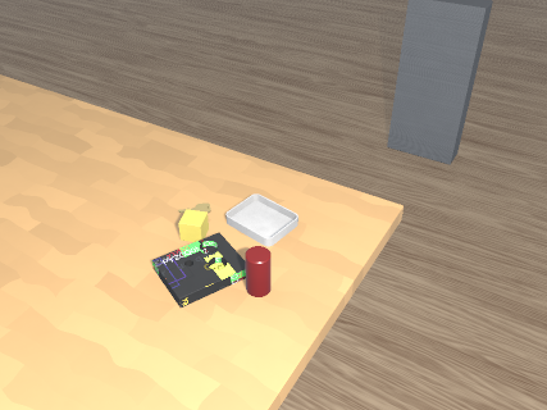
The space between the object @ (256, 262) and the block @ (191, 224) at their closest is 9.4 centimetres.
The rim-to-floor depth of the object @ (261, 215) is 1.1 centimetres.
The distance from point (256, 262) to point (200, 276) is 8.1 centimetres.
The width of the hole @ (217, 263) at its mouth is 2.3 centimetres.
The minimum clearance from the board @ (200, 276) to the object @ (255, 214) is 3.1 centimetres.
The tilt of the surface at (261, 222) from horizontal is 0°.
